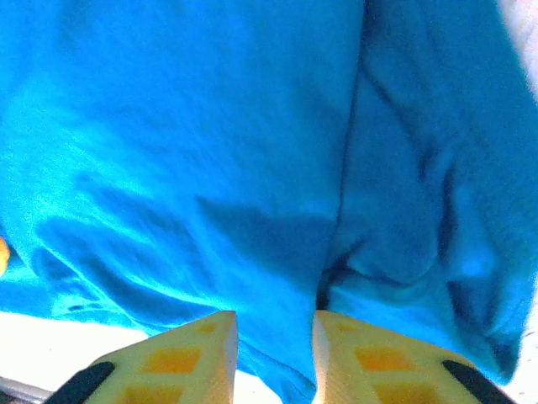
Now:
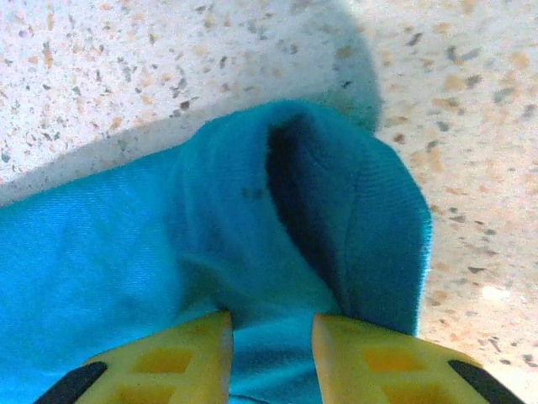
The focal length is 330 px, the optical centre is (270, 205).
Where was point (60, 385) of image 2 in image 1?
on the gripper
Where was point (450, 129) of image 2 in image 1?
out of view
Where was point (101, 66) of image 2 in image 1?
out of view
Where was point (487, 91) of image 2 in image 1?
out of view
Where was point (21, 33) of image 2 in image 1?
out of view
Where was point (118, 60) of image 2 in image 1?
out of view
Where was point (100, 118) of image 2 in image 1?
out of view
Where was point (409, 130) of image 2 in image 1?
out of view
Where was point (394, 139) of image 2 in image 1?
out of view
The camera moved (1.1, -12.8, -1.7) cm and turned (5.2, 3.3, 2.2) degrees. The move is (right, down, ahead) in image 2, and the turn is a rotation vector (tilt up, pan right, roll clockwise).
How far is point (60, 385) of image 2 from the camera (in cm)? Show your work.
Same point in image 1: it moves with the camera, so can't triangulate
Estimated depth ≈ 5.7 cm
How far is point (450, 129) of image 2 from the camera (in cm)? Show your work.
Same point in image 1: out of view, so can't triangulate
Estimated depth ≈ 6.6 cm
